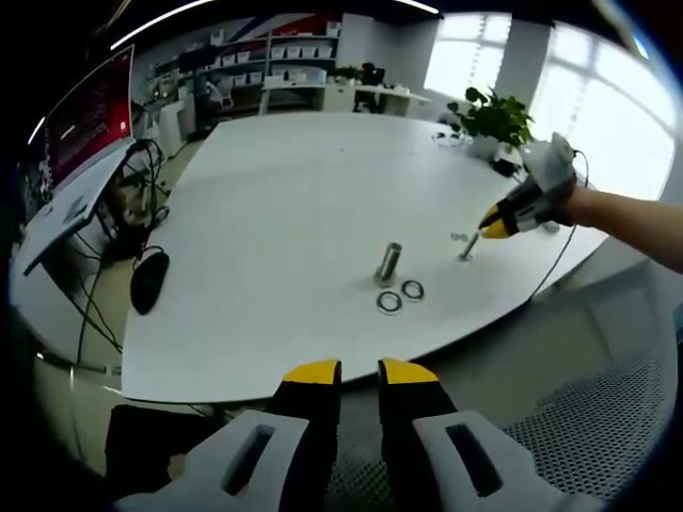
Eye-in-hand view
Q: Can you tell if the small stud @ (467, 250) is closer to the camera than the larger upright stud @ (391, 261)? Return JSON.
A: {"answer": false}
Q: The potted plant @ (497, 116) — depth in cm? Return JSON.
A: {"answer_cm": 67.1}
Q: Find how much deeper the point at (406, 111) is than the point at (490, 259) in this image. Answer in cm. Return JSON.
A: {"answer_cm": 235.0}
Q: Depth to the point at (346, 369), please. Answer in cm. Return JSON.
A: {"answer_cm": 24.0}
